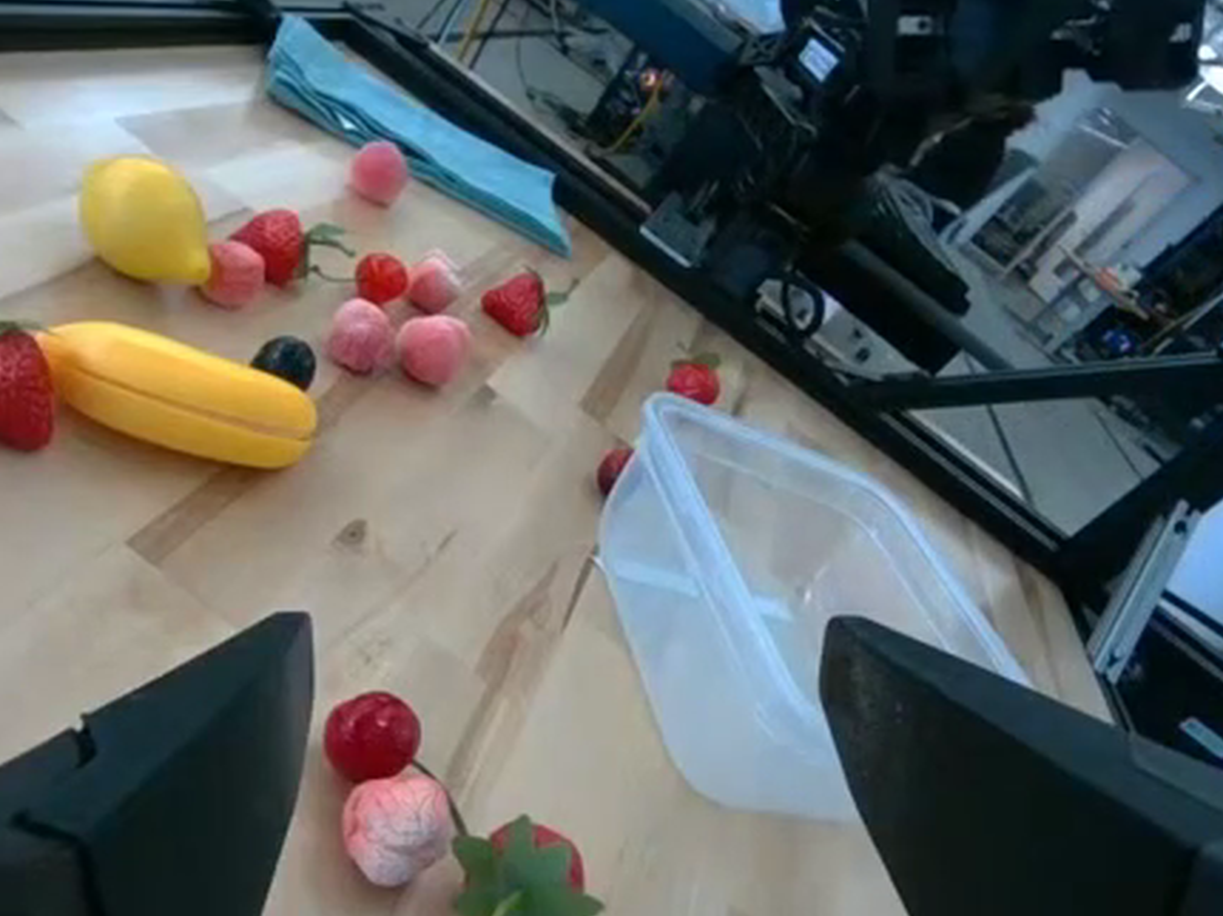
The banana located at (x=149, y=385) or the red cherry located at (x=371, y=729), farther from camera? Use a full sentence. As for the banana located at (x=149, y=385) and the red cherry located at (x=371, y=729), the farther away is the banana.
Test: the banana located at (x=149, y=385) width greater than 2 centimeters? yes
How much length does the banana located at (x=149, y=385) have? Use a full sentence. The object referred to as the banana located at (x=149, y=385) is roughly 10.1 centimeters long.
